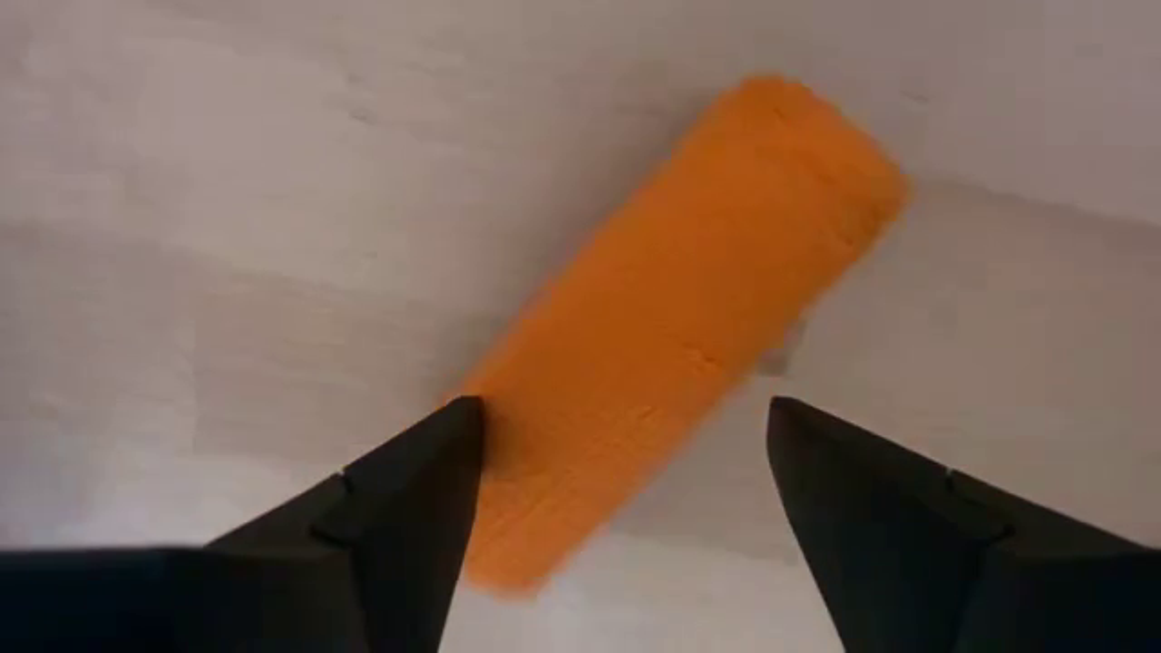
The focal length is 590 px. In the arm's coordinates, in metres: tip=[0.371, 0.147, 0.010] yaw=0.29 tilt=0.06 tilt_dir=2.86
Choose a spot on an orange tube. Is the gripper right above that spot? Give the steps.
Orange tube: pixel (681, 318)
Where the gripper would land: (635, 424)
Offset right in the picture ≈ 0.007 m
Offset up in the picture ≈ 0.022 m
Picture right, in the arm's axes = (cos(yaw), sin(yaw)) = (cos(0.29), sin(0.29)) = (0.958, 0.286)
Picture up, in the arm's axes = (-sin(yaw), cos(yaw)) = (-0.286, 0.958)
Move = offset right * picture right + offset up * picture up = 0.007 * (0.958, 0.286) + 0.022 * (-0.286, 0.958) = (0.000, 0.023) m
New position = tip + move = (0.371, 0.147) + (0.000, 0.023) = (0.371, 0.170) m
Length of the move = sqrt(0.000^2 + 0.023^2) = 0.023 m
Lined up (within 0.02 m)? 0.023 >= 0.02, so no
